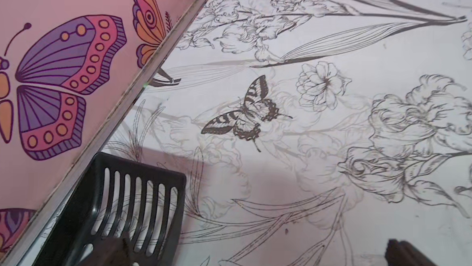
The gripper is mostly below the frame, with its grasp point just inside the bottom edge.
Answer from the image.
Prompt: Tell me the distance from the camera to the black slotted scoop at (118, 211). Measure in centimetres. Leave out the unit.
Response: 23.7

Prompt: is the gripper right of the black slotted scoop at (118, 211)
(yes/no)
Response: yes

